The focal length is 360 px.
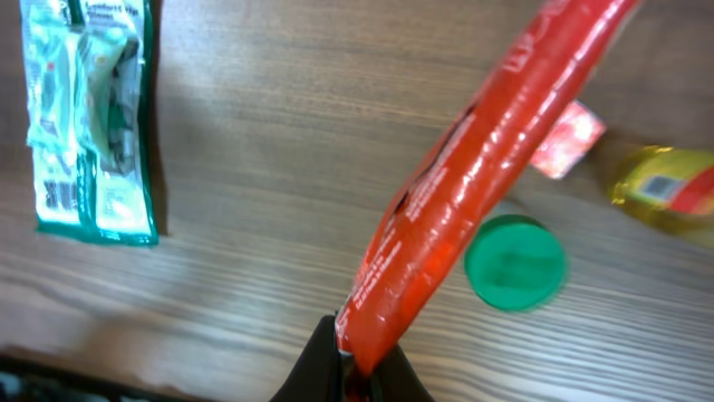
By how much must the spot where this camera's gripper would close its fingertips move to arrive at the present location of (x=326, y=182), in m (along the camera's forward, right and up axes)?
(0.245, -0.025, 0.051)

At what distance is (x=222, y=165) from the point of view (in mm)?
353

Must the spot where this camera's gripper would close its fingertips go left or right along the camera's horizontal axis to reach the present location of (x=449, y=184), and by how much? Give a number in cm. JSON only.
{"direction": "right", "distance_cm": 1.7}

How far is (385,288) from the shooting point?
0.069 metres

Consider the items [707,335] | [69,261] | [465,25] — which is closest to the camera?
[465,25]

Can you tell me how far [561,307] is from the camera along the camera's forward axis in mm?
330

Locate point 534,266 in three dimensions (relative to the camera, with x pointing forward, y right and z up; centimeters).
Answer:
(24.5, 12.3, -4.5)

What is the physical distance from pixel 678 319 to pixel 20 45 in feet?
2.212

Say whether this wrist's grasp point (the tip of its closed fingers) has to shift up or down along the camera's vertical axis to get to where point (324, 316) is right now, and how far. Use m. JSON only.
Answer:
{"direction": "down", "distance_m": 0.085}

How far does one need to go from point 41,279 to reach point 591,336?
600 mm

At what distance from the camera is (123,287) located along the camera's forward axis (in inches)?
16.07

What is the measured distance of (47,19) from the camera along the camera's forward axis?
31.4 cm

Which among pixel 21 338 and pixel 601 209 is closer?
pixel 601 209

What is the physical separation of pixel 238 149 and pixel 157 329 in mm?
239

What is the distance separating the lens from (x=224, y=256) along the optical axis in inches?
14.81

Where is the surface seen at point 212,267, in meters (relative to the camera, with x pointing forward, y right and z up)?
(0.382, -0.149, -0.071)

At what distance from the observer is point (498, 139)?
0.058 metres

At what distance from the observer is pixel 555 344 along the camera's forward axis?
0.339 meters

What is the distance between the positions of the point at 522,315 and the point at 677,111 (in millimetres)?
210

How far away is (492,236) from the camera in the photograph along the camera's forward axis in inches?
9.68

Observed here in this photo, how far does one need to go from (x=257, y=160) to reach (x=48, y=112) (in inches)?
7.30

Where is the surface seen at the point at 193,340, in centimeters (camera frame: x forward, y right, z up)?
(40.9, -18.2, -15.9)

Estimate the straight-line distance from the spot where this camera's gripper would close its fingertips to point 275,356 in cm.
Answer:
34.1

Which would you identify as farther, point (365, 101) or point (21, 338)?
point (21, 338)

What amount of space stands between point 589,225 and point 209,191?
0.354 meters

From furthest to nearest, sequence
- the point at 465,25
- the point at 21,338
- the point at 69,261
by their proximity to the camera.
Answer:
the point at 21,338, the point at 69,261, the point at 465,25

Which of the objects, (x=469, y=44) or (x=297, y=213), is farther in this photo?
(x=297, y=213)
